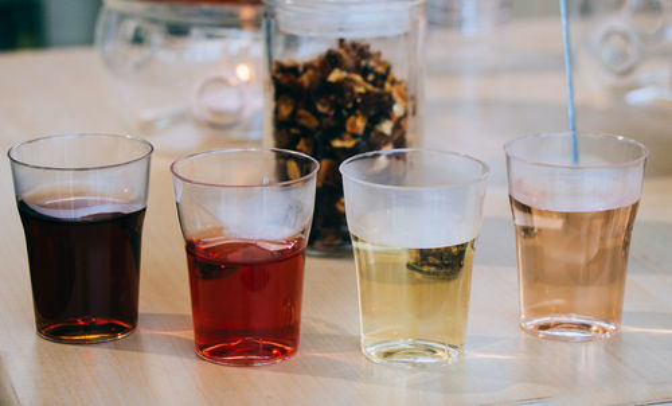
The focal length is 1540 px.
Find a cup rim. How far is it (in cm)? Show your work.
Pixel: (245, 149)
Edge pixels: (171, 168), (319, 167)
Apparent size = √((319 - 171)² + (168 - 167)²) = 148 px
Physical size ≈ 5.7 cm
Distance from the camera = focal length · physical size / apparent size = 1540 · 5.7 / 148 = 59.3 cm
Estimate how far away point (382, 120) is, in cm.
69.5
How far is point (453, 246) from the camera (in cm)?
58.4
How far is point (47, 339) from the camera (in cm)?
61.4
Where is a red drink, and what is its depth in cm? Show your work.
Pixel: (246, 299)
Edge pixels: (243, 239), (249, 364)
Apparent size = √((249 - 243)² + (364 - 239)²) = 125 px
Physical size ≈ 4.8 cm
Distance from the camera = focal length · physical size / apparent size = 1540 · 4.8 / 125 = 59.1 cm
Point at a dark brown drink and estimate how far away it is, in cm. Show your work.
Pixel: (84, 266)
Edge pixels: (77, 196), (92, 342)
Apparent size = √((92 - 77)² + (342 - 196)²) = 147 px
Physical size ≈ 5.8 cm
Distance from the camera = focal length · physical size / apparent size = 1540 · 5.8 / 147 = 60.8 cm
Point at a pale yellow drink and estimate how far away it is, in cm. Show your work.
Pixel: (413, 300)
Edge pixels: (405, 248), (422, 362)
Apparent size = √((422 - 405)² + (362 - 248)²) = 115 px
Physical size ≈ 4.4 cm
Distance from the camera = focal length · physical size / apparent size = 1540 · 4.4 / 115 = 58.9 cm
